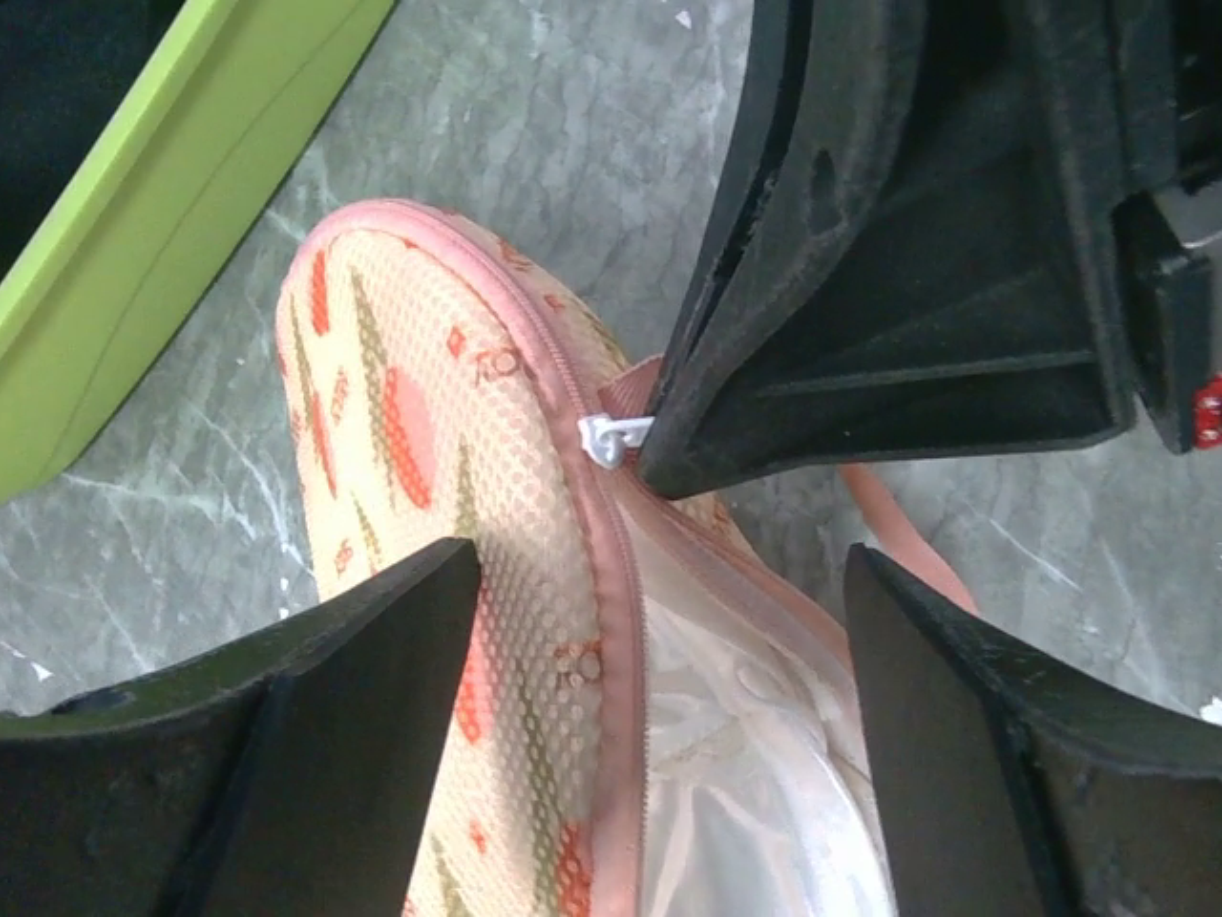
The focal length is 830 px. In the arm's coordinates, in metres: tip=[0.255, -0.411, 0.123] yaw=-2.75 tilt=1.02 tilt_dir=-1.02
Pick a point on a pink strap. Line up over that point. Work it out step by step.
Pink strap: pixel (625, 392)
Where the gripper would land: (659, 560)
Error right in the picture ~ -0.008 m
Error up in the picture ~ 0.031 m
Picture right, in the arm's axes = (cos(yaw), sin(yaw)) = (cos(-2.75), sin(-2.75)) = (-0.924, -0.382)
Picture up, in the arm's axes = (-sin(yaw), cos(yaw)) = (0.382, -0.924)
Move = error right * picture right + error up * picture up = -0.008 * (-0.924, -0.382) + 0.031 * (0.382, -0.924) = (0.019, -0.026) m
New position = tip + move = (0.255, -0.411) + (0.019, -0.026) = (0.274, -0.437) m
Distance to move = sqrt(0.019**2 + (-0.026)**2) = 0.032 m
Lined up before moving (within 0.02 m)? 0.032 >= 0.02, so no
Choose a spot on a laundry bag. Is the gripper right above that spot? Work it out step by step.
Laundry bag: pixel (608, 822)
Where the gripper would land: (659, 560)
Error right in the picture ~ -0.002 m
Error up in the picture ~ -0.040 m
Picture right, in the arm's axes = (cos(yaw), sin(yaw)) = (cos(-2.75), sin(-2.75)) = (-0.924, -0.382)
Picture up, in the arm's axes = (-sin(yaw), cos(yaw)) = (0.382, -0.924)
Move = error right * picture right + error up * picture up = -0.002 * (-0.924, -0.382) + (-0.040) * (0.382, -0.924) = (-0.013, 0.038) m
New position = tip + move = (0.255, -0.411) + (-0.013, 0.038) = (0.242, -0.373) m
Distance to move = sqrt((-0.013)**2 + 0.038**2) = 0.040 m
Lined up (within 0.02 m)? 0.040 >= 0.02, so no
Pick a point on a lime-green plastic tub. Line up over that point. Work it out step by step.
Lime-green plastic tub: pixel (12, 381)
Where the gripper would land: (659, 560)
Error right in the picture ~ -0.231 m
Error up in the picture ~ 0.054 m
Picture right, in the arm's axes = (cos(yaw), sin(yaw)) = (cos(-2.75), sin(-2.75)) = (-0.924, -0.382)
Picture up, in the arm's axes = (-sin(yaw), cos(yaw)) = (0.382, -0.924)
Move = error right * picture right + error up * picture up = -0.231 * (-0.924, -0.382) + 0.054 * (0.382, -0.924) = (0.234, 0.038) m
New position = tip + move = (0.255, -0.411) + (0.234, 0.038) = (0.489, -0.373) m
Distance to move = sqrt(0.234**2 + 0.038**2) = 0.237 m
Lined up before moving (within 0.02 m)? 0.237 >= 0.02, so no
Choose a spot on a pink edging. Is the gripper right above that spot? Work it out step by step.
Pink edging: pixel (394, 218)
Where the gripper would land: (659, 560)
Error right in the picture ~ -0.060 m
Error up in the picture ~ 0.071 m
Picture right, in the arm's axes = (cos(yaw), sin(yaw)) = (cos(-2.75), sin(-2.75)) = (-0.924, -0.382)
Picture up, in the arm's axes = (-sin(yaw), cos(yaw)) = (0.382, -0.924)
Move = error right * picture right + error up * picture up = -0.060 * (-0.924, -0.382) + 0.071 * (0.382, -0.924) = (0.083, -0.043) m
New position = tip + move = (0.255, -0.411) + (0.083, -0.043) = (0.338, -0.454) m
Distance to move = sqrt(0.083**2 + (-0.043)**2) = 0.093 m
Lined up (within 0.02 m)? 0.093 >= 0.02, so no
